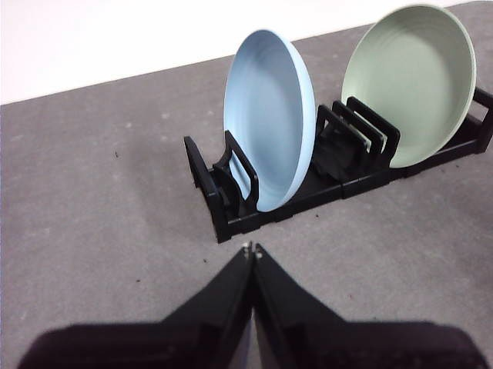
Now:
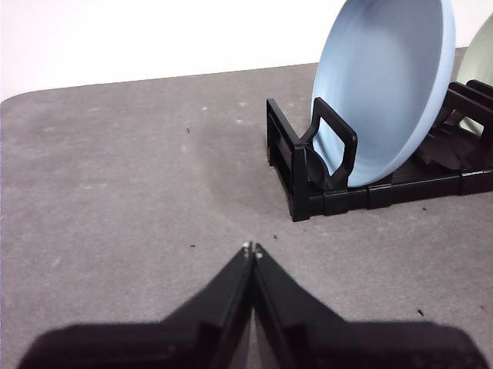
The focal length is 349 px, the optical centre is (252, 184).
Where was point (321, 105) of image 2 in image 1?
[230, 140]
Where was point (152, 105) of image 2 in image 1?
[76, 126]
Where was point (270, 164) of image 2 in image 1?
[196, 186]
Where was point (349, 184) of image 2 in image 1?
[258, 209]
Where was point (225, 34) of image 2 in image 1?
[137, 38]
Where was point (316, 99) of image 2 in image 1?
[226, 132]
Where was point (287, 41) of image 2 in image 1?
[200, 36]
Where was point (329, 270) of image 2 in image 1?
hidden
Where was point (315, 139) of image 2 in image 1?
[231, 162]
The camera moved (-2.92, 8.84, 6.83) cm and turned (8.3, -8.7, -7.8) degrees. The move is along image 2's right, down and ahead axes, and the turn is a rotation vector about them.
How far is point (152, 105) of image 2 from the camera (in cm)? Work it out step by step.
Same point in image 1: (76, 126)
Lens distortion: small
With the camera's turn undone = (76, 126) rotated by (-8.3, 8.7, 7.8) degrees = (146, 161)
Shift in y = 161 - 105 = 56 px
Pixels from centre = 161 - 184 = -23 px
Depth = (focal length × move down - pixels from centre × move ahead) / shift = (349 × 8.84 - (-23) × 6.83) / 56 = (3085.16 - (-157.09)) / 56 = 3242.25 / 56 = 57.9 cm
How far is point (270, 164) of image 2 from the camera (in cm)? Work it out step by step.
Same point in image 1: (196, 186)
Lens distortion: small
With the camera's turn undone = (196, 186) rotated by (-8.3, 8.7, 7.8) degrees = (246, 233)
Shift in y = 233 - 164 = 69 px
Pixels from centre = 233 - 184 = 49 px
Depth = (focal length × move down - pixels from centre × move ahead) / shift = (349 × 8.84 - 49 × 6.83) / 69 = (3085.16 - 334.67) / 69 = 2750.49 / 69 = 39.9 cm
